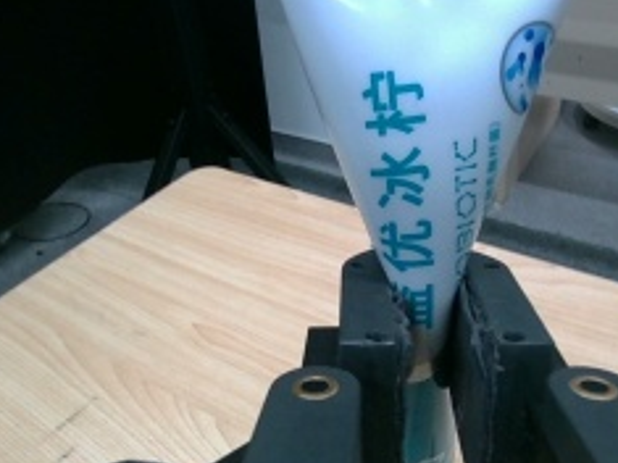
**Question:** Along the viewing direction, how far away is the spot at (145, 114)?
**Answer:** Roughly 1.66 m.

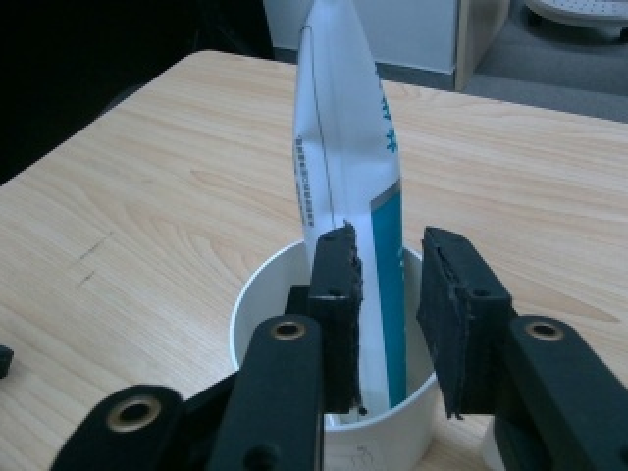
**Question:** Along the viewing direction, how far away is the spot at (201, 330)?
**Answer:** Roughly 0.27 m.

